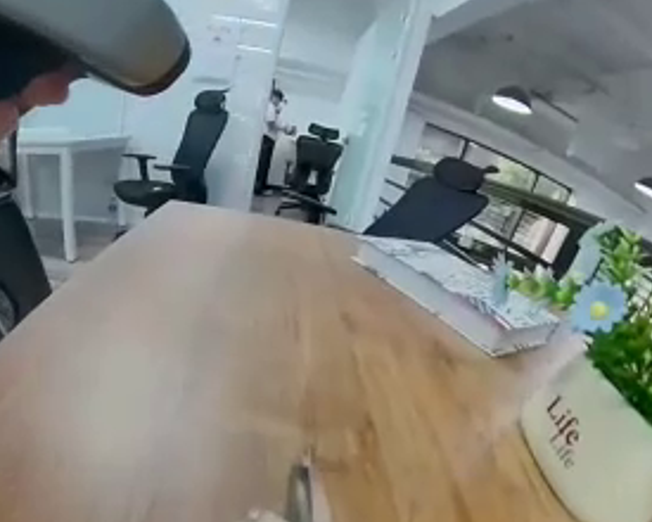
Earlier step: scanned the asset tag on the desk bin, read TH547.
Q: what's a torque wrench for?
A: It tightens a fastener to a set torque so it's neither too loose nor overtightened.
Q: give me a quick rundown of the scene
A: It's an office seen at a tilt, with a desk filling the foreground and a book-like item and a potted plant on its right side. Black office chairs stand beyond the desk, and a person is standing in the background near some glass partitions. A dark rounded object blocks the top left corner.
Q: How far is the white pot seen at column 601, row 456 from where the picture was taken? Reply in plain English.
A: It's 0.176 m away.
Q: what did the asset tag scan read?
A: The asset tag read TH547.
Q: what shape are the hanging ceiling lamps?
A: They have round, dome-like shades.
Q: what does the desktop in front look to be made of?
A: It looks like wood or a wood-grain laminate.
